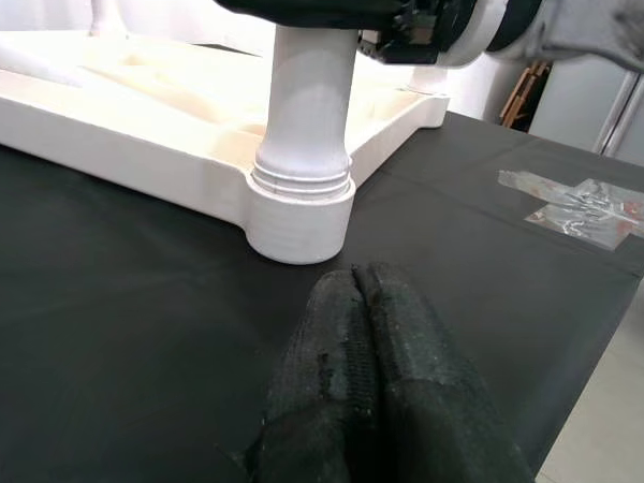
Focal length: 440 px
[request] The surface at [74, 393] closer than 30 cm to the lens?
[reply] yes
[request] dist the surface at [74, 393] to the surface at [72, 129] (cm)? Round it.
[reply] 20 cm
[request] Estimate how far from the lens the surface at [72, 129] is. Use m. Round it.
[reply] 0.29 m
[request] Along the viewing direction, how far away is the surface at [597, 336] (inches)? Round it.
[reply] 9 in
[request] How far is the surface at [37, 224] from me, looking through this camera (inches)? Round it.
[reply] 10 in
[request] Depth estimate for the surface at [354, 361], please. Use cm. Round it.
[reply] 6 cm
